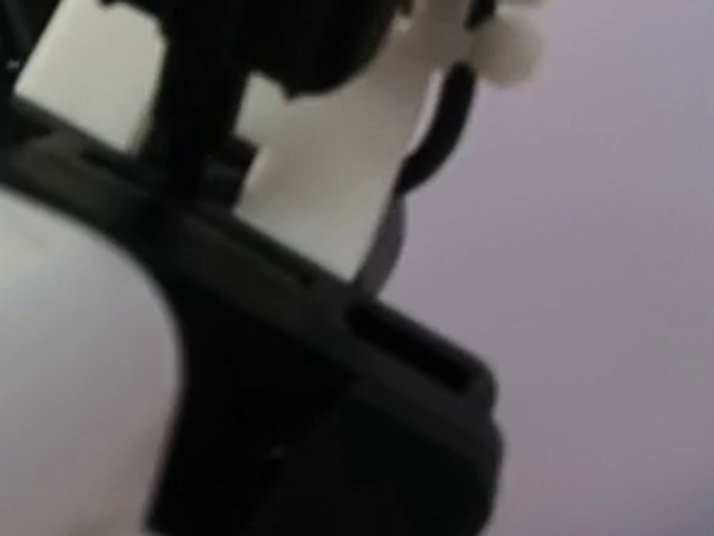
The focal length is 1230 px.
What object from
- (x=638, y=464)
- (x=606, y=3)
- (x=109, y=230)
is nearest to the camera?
(x=109, y=230)

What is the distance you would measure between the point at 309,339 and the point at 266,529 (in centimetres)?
2.1

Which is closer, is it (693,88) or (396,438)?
(396,438)

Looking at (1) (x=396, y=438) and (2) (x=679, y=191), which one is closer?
(1) (x=396, y=438)

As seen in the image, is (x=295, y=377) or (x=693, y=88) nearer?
(x=295, y=377)

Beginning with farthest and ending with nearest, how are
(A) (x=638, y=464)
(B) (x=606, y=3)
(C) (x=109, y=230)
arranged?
(A) (x=638, y=464) → (B) (x=606, y=3) → (C) (x=109, y=230)

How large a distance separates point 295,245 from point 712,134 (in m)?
0.588

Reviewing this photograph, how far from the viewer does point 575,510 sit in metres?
0.723

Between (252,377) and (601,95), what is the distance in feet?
1.900

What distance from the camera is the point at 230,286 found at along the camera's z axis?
13.6 centimetres

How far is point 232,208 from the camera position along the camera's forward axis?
0.519ft

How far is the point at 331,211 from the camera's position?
160mm

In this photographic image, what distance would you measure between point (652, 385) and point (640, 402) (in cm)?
1.2

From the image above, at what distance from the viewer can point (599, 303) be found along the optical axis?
0.704 meters

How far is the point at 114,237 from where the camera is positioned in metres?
0.131

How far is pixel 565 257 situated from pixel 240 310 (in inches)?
22.77

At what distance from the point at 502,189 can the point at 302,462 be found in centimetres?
55.9

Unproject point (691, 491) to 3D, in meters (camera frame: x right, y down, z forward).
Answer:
(0.207, 0.137, 0.739)

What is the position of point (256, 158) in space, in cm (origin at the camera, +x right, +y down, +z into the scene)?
(-1.3, -1.4, 15.9)

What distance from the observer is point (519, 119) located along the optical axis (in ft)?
2.214

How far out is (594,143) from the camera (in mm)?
686

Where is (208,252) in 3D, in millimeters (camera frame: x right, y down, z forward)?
(-17, -2, 142)

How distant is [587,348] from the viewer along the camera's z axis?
27.85 inches
